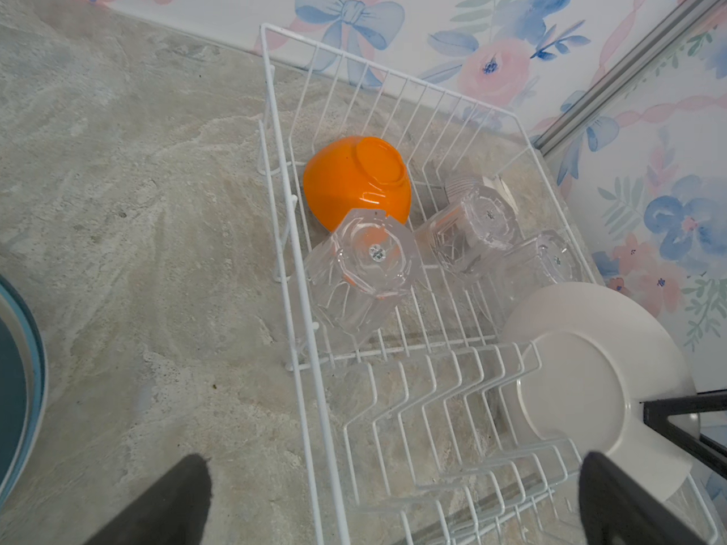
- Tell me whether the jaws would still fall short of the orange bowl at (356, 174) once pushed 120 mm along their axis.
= yes
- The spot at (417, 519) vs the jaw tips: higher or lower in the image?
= lower
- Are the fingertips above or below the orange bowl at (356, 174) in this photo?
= below
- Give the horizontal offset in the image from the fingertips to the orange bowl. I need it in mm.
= 31 to the left
